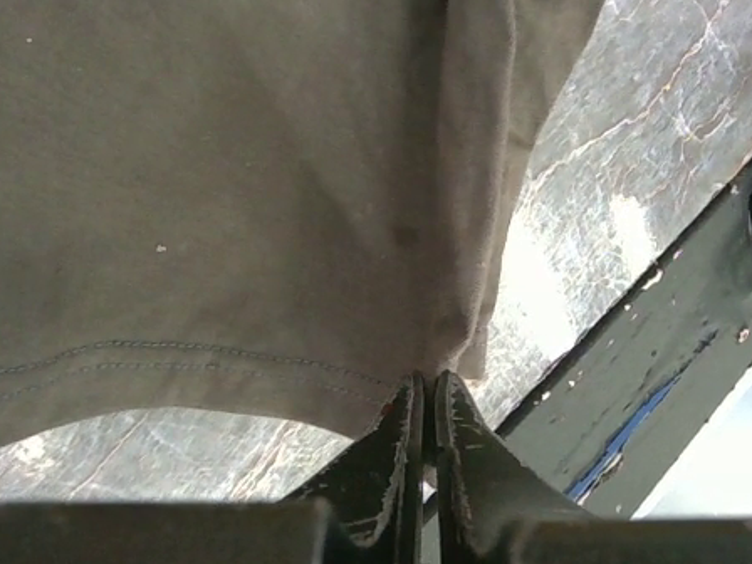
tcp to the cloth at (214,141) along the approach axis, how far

Only counting the approach direction, the cloth at (214,141) is forward of the fingertip plane by 4.4 centimeters.

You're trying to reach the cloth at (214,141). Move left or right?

To bring the tool in line with the cloth at (214,141), nudge it left.

